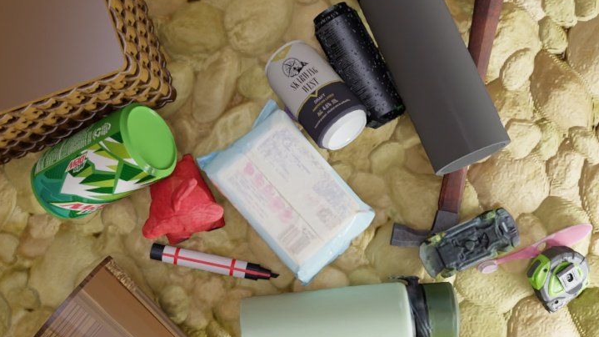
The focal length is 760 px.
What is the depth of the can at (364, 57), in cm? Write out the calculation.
Edges: (326, 8), (390, 121)
True span ~ 14.1 cm
Apparent span = sqrt((390 - 326)**2 + (121 - 8)**2) = 130 px
Distance from the camera = focal length * true span / apparent span = 760 * 14.1 / 130 = 82.4 cm
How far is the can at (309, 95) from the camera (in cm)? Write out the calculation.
Edges: (276, 50), (353, 140)
True span ~ 12.7 cm
Apparent span = sqrt((353 - 276)**2 + (140 - 50)**2) = 118 px
Distance from the camera = focal length * true span / apparent span = 760 * 12.7 / 118 = 81.8 cm
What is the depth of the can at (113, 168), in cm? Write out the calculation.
Edges: (35, 197), (171, 130)
True span ~ 16.1 cm
Apparent span = sqrt((171 - 35)**2 + (197 - 130)**2) = 152 px
Distance from the camera = focal length * true span / apparent span = 760 * 16.1 / 152 = 80.5 cm
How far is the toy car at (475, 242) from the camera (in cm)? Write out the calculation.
Edges: (422, 265), (515, 223)
True span ~ 10.8 cm
Apparent span = sqrt((515 - 422)**2 + (265 - 223)**2) = 102 px
Distance from the camera = focal length * true span / apparent span = 760 * 10.8 / 102 = 80.5 cm
